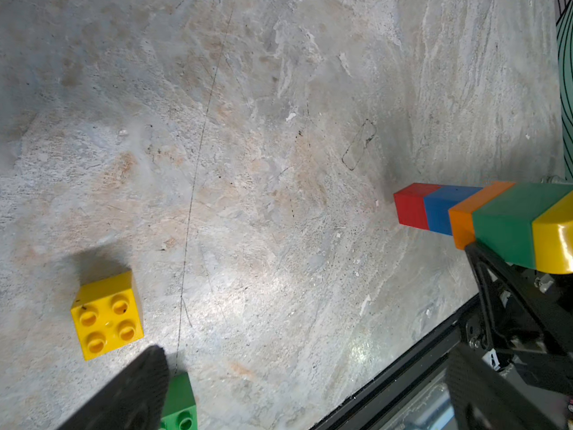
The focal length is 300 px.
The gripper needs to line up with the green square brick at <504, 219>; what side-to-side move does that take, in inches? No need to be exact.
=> 5 inches right
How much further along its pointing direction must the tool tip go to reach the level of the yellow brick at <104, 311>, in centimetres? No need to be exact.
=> 7 centimetres
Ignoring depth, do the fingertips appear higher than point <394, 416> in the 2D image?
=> yes
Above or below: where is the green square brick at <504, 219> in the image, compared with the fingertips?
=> above
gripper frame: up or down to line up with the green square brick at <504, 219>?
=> down
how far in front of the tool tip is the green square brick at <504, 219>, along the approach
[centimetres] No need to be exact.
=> 11 centimetres
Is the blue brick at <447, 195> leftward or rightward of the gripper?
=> right
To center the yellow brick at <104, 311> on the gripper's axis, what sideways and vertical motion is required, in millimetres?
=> 121 millimetres left / 56 millimetres down
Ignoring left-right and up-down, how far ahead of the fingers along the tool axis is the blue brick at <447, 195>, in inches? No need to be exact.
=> 7 inches
